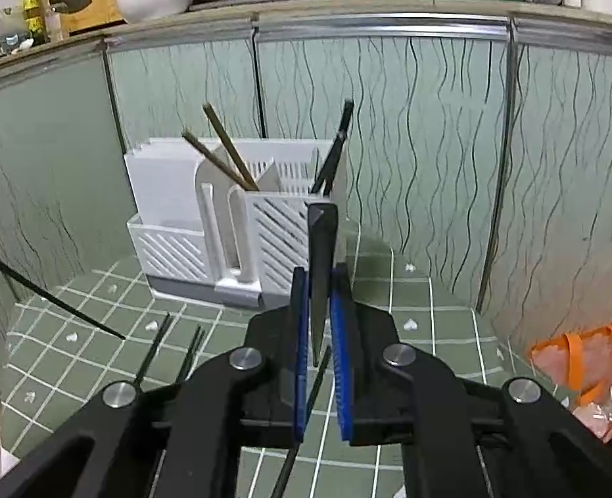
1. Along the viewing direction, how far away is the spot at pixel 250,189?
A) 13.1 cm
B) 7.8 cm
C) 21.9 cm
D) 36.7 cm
D)
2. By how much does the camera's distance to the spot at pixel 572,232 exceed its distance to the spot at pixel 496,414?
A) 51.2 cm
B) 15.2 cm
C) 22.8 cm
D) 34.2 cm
A)
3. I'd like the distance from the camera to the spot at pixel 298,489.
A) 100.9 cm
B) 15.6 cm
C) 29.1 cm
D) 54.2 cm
C)
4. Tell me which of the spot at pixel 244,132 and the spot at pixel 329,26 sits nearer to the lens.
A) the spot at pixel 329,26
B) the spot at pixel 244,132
A)
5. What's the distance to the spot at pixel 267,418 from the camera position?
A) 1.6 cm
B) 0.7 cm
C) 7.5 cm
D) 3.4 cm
C)
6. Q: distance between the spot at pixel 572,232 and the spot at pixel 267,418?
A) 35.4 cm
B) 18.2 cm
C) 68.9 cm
C)
